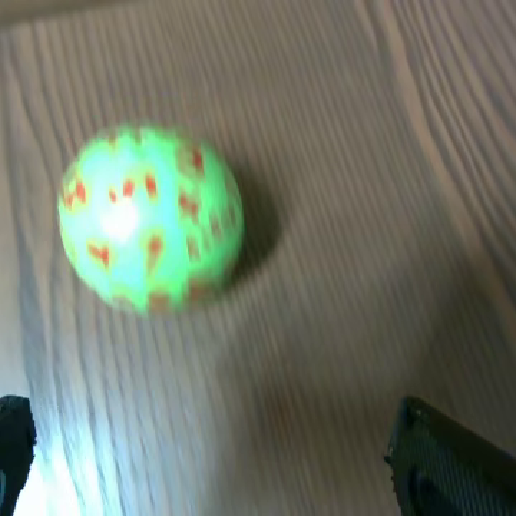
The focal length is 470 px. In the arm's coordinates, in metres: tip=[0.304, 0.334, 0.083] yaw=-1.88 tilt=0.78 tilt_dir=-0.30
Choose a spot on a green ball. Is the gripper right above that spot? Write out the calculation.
Green ball: at (148, 199)
Going straight down, the gripper lands at: (202, 418)
Error right in the image: about -0.017 m
Error up in the image: about 0.064 m
Image right, in the arm's axes = (cos(yaw), sin(yaw)) = (cos(-1.88), sin(-1.88)) = (-0.304, -0.953)
Image up, in the arm's axes = (-sin(yaw), cos(yaw)) = (0.953, -0.304)
Move = error right * image right + error up * image up = -0.017 * (-0.304, -0.953) + 0.064 * (0.953, -0.304) = (0.066, -0.003) m
New position = tip + move = (0.304, 0.334) + (0.066, -0.003) = (0.370, 0.331) m
Length of the move = sqrt(0.066^2 + (-0.003)^2) = 0.066 m
Lined up (within 0.02 m)? 0.066 >= 0.02, so no
